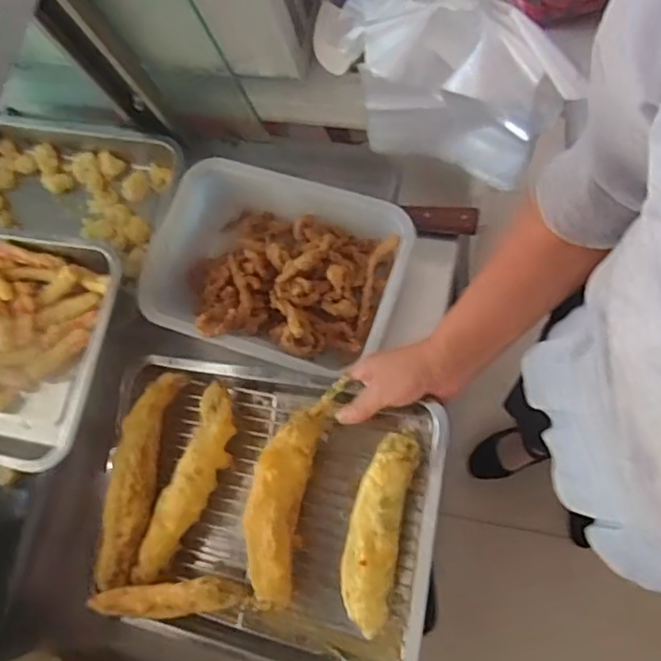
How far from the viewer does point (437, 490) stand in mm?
560

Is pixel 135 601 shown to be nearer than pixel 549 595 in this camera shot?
Yes

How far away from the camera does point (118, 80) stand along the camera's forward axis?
723mm

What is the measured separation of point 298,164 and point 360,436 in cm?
37.6

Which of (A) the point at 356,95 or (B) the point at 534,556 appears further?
(B) the point at 534,556

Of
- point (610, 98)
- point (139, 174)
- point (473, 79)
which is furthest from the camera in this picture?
point (139, 174)

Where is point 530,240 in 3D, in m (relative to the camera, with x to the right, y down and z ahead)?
(0.163, -0.074, 0.493)

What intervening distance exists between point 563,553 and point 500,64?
111.3cm

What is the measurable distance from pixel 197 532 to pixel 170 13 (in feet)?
1.783

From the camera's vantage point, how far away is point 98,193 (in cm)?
82.5

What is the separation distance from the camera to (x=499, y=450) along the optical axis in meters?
1.333

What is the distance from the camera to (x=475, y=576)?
137.7 cm

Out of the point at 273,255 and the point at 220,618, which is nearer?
the point at 220,618

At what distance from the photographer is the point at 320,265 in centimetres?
69.6

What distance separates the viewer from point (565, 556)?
1.304m

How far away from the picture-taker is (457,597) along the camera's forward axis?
1.392 meters

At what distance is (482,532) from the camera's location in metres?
1.359

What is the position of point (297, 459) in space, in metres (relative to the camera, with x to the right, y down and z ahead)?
(-0.030, 0.124, 0.602)

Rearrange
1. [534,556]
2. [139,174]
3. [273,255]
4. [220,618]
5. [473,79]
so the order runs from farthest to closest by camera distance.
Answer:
[534,556]
[139,174]
[273,255]
[220,618]
[473,79]

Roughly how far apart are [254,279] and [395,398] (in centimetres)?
24.0

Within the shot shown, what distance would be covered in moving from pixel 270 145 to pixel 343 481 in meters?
0.446

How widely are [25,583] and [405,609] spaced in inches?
18.59

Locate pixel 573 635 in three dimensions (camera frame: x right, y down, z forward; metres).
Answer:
(0.535, 0.669, 1.331)
